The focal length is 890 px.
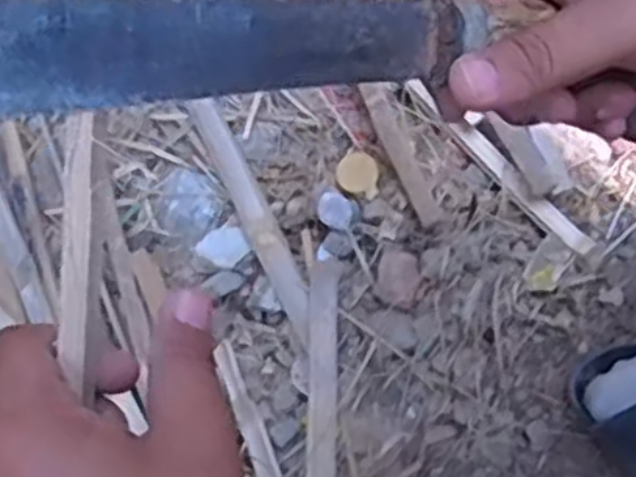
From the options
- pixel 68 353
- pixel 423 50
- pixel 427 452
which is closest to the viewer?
pixel 68 353

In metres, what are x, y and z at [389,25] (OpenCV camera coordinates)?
(0.025, -0.073, 0.306)

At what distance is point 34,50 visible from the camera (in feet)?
0.877

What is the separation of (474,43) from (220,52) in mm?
86

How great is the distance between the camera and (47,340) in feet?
0.934

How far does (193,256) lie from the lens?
2.591 ft

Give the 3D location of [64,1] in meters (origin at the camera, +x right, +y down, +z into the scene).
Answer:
(-0.074, -0.069, 0.267)

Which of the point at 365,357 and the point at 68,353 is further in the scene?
the point at 365,357

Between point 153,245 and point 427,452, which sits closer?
point 427,452

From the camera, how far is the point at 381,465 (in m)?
0.701

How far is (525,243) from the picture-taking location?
759mm

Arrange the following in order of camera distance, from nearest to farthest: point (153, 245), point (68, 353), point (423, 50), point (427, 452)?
point (68, 353) → point (423, 50) → point (427, 452) → point (153, 245)

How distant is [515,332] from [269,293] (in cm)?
21.2

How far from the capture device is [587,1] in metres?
0.292

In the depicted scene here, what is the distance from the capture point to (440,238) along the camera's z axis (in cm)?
76.0

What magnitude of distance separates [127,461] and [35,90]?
0.369ft

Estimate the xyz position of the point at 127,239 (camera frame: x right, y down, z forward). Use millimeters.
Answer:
(-167, 2, 791)

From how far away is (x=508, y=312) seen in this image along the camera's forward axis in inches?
28.76

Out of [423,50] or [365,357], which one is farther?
[365,357]

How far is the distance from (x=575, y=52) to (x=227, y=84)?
11.5 cm

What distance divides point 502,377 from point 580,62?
0.468 meters

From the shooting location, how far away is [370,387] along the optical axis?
2.380ft

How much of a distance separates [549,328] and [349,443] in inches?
7.61
